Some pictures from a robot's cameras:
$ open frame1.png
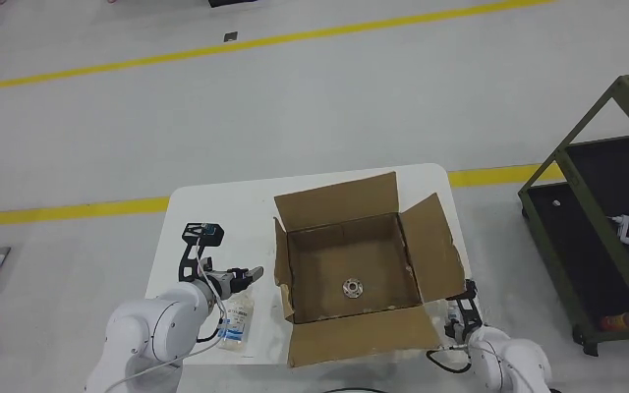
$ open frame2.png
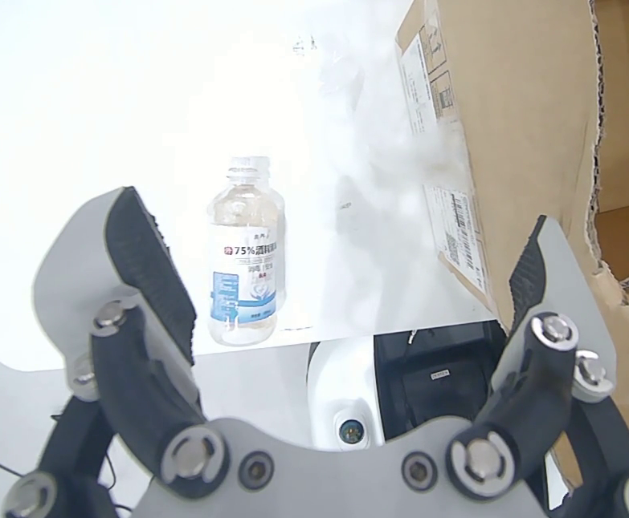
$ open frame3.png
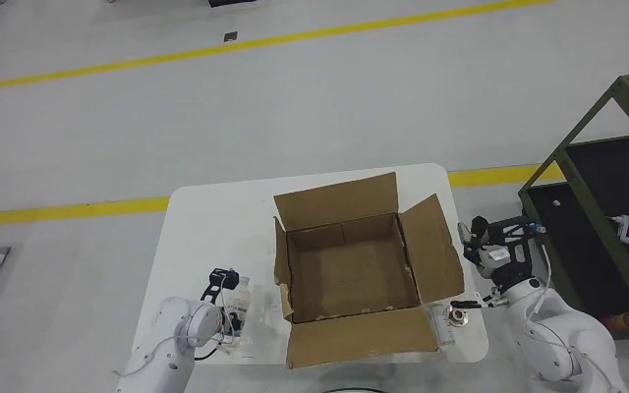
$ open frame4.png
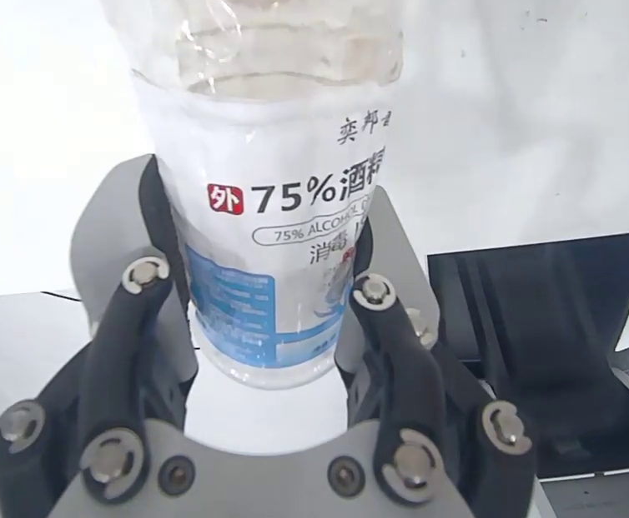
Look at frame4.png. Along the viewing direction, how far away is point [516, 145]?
Point [516, 145] sits about 18.6 centimeters away.
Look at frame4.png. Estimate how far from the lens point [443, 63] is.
The camera is 15.6 centimeters from point [443, 63].
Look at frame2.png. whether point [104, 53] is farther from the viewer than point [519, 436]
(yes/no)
Yes
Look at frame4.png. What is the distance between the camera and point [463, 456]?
Point [463, 456] sits about 7.8 centimeters away.
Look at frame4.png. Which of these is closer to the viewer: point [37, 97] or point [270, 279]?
Point [270, 279] sits closer.
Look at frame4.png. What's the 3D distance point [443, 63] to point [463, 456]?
Best guess: 14.0 centimeters.
